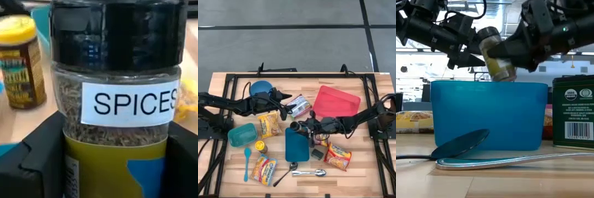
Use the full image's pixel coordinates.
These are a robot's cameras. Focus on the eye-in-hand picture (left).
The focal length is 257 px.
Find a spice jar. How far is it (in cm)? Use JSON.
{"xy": [117, 93], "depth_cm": 6.9}
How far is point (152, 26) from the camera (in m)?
0.066
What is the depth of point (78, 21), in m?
0.069
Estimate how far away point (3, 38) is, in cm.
26.0
